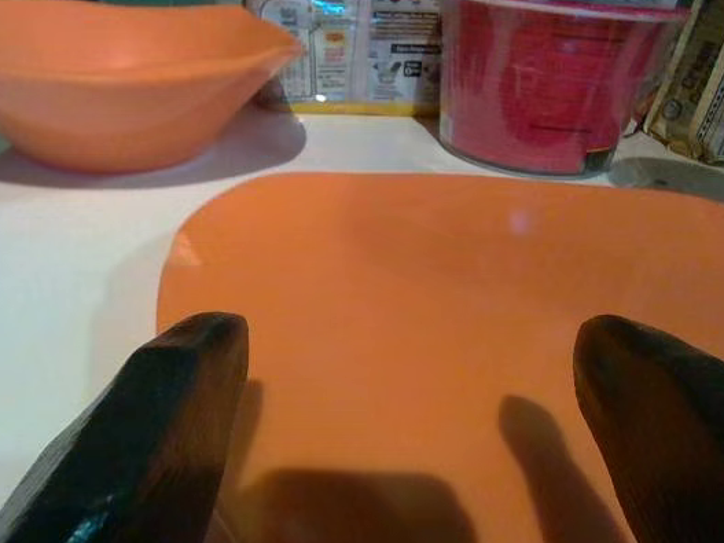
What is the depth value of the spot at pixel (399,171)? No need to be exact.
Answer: The camera is 30cm from the spot at pixel (399,171).
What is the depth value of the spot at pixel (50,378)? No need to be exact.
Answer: The camera is 14cm from the spot at pixel (50,378).
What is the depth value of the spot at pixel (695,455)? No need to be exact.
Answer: The camera is 7cm from the spot at pixel (695,455).
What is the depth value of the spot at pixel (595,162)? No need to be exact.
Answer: The camera is 30cm from the spot at pixel (595,162).
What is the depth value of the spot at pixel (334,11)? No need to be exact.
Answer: The camera is 35cm from the spot at pixel (334,11).
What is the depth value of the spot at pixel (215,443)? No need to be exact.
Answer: The camera is 8cm from the spot at pixel (215,443).
